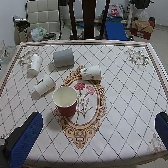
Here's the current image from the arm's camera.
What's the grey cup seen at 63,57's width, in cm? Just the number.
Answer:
10.1
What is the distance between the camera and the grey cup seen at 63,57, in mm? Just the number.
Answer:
636
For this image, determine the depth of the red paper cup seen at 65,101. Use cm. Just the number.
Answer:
44.2
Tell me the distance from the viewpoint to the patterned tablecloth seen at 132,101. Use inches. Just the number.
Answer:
22.6
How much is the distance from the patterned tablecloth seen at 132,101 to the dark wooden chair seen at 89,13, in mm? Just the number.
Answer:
1073
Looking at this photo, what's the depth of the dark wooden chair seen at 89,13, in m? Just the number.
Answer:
1.301
